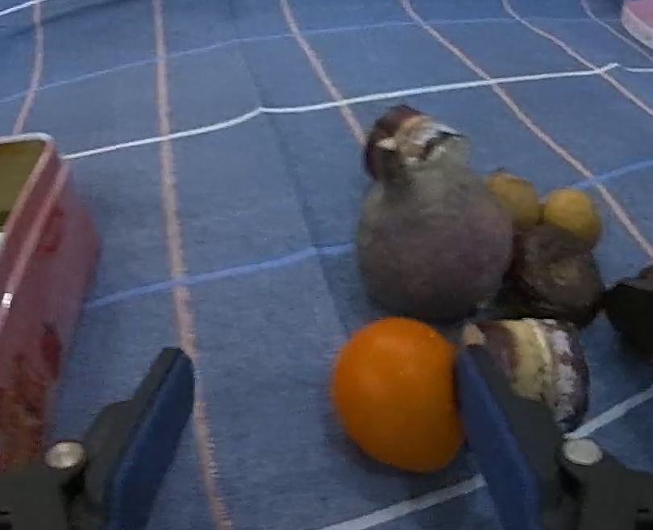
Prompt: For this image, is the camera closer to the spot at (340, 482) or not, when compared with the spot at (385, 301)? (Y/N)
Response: Y

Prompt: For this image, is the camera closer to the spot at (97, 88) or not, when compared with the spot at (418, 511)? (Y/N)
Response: N

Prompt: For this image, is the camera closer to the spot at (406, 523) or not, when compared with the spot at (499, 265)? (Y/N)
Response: Y

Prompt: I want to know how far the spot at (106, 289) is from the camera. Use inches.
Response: 6.4 inches

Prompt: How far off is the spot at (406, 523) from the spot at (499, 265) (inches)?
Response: 3.0 inches

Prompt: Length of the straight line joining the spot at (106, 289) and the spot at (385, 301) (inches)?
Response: 3.8 inches

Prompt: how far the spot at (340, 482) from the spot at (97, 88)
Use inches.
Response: 9.9 inches

